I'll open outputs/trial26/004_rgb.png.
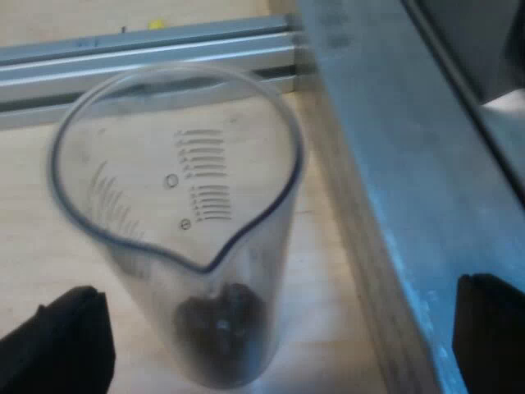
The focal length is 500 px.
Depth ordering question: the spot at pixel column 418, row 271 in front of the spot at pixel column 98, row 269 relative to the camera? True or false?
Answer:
True
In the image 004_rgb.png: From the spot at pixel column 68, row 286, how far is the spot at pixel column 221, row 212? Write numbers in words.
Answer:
Seventy-two millimetres
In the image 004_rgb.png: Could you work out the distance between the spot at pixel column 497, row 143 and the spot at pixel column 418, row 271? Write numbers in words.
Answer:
Sixty-seven millimetres
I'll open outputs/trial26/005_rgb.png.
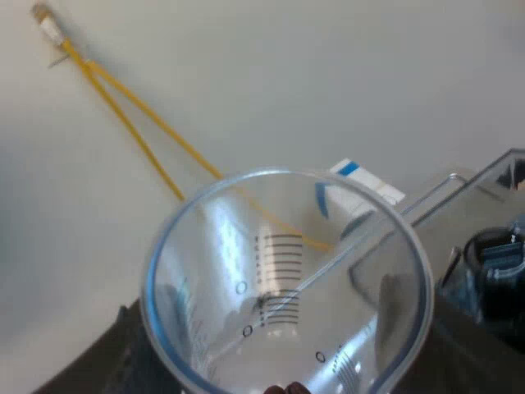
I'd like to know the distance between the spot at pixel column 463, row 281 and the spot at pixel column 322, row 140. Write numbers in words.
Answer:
Eight hundred thirty-one millimetres
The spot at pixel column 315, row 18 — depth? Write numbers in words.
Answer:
One thousand four millimetres
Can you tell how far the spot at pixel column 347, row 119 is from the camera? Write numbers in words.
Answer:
One thousand fifty-six millimetres
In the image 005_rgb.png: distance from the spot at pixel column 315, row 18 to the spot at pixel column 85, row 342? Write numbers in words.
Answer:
Eight hundred seventy-eight millimetres
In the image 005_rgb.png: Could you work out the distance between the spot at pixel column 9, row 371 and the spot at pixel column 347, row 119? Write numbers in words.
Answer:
Nine hundred twenty millimetres
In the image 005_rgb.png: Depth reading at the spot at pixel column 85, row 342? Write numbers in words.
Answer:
One thousand one hundred sixty millimetres
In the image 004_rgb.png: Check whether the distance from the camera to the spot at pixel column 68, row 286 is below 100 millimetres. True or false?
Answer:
False
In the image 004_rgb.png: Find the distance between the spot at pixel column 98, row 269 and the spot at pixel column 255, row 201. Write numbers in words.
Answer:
Seventy-five millimetres
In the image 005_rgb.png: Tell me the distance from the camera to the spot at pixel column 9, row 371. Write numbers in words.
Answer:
One thousand one hundred five millimetres
